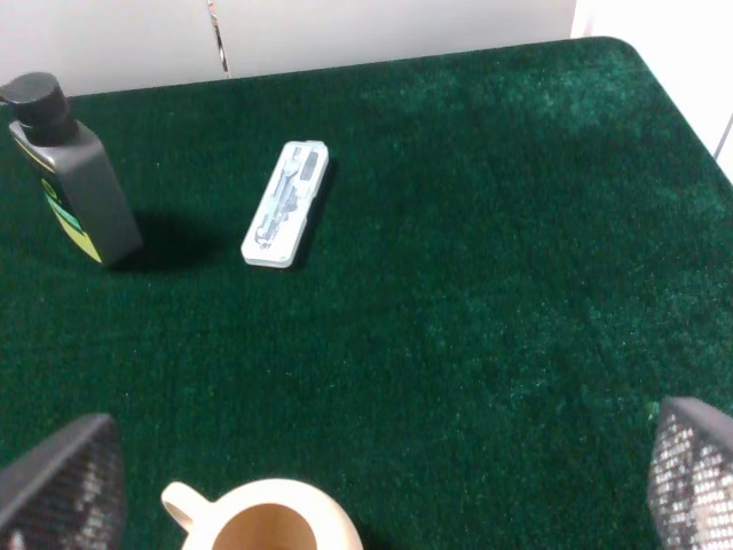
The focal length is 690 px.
<question>Pixel (645, 267) is how far from the camera?</question>
<answer>0.483 meters</answer>
<question>How much distance lies between pixel (645, 267) and pixel (409, 242), point to point?</question>
<answer>0.165 meters</answer>
<question>Estimate depth: pixel (337, 127).</question>
<answer>0.601 meters</answer>
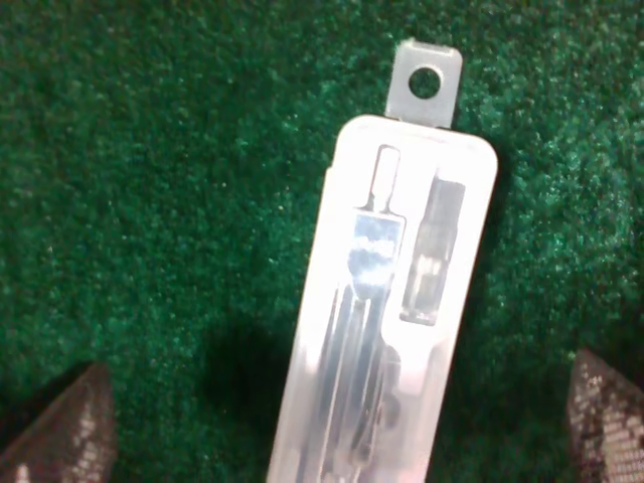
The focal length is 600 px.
<question>Pixel (545, 122) is how far from the camera?</question>
<answer>0.149 meters</answer>
<question>How much distance lies between pixel (182, 242) and pixel (545, 122), point to point?</question>
<answer>0.094 meters</answer>
<question>Estimate depth: pixel (541, 416).</question>
<answer>0.156 meters</answer>
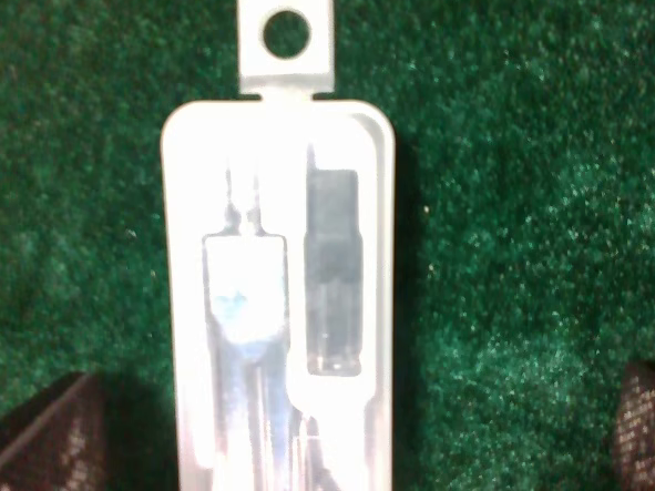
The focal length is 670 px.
<question>Pixel (302, 242) is how far from the camera?</question>
<answer>0.105 meters</answer>
<question>How much distance lies between pixel (43, 23) and pixel (437, 190), point to point?</question>
<answer>0.073 meters</answer>
<question>Estimate depth: pixel (238, 397).</question>
<answer>0.111 meters</answer>
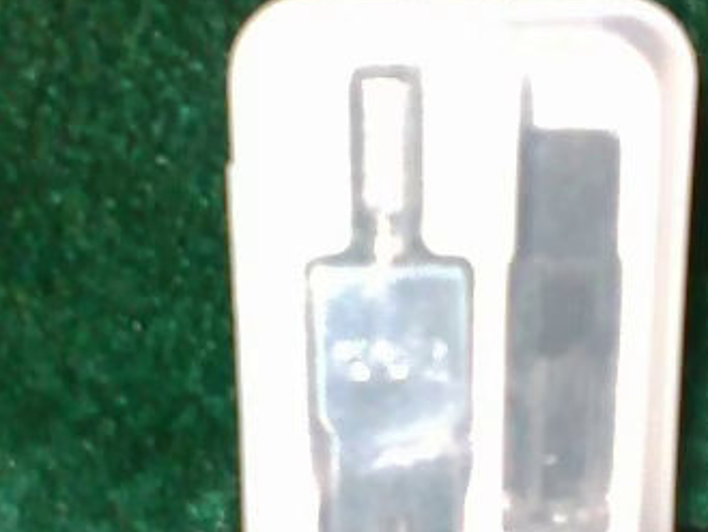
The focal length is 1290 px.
<question>Pixel (89, 306) is how far from the camera?</question>
<answer>0.136 meters</answer>
<question>How much distance lies between pixel (130, 113) and pixel (89, 306), point to point?</question>
<answer>0.021 meters</answer>
<question>Estimate depth: pixel (11, 80).</question>
<answer>0.133 meters</answer>
